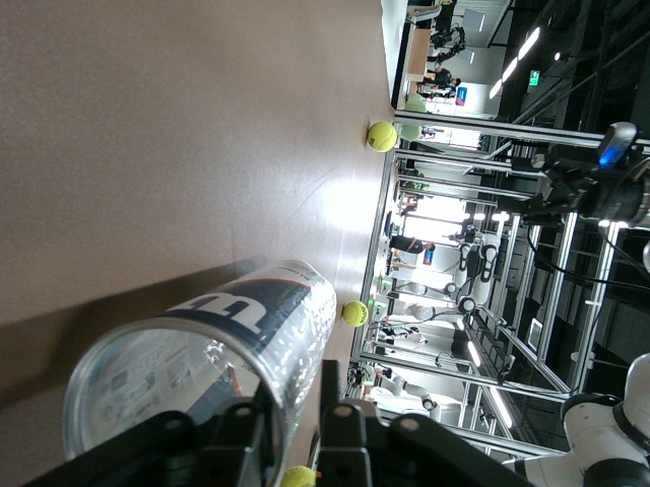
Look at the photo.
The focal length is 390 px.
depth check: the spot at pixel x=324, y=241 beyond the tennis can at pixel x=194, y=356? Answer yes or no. Yes
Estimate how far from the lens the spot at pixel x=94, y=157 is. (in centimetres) Roughly 14.1 centimetres
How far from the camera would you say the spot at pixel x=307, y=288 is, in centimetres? Roughly 21.2 centimetres
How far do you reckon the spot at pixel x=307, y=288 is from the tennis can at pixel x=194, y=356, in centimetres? Roughly 6.7 centimetres
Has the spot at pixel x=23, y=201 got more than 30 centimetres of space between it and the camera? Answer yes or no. No
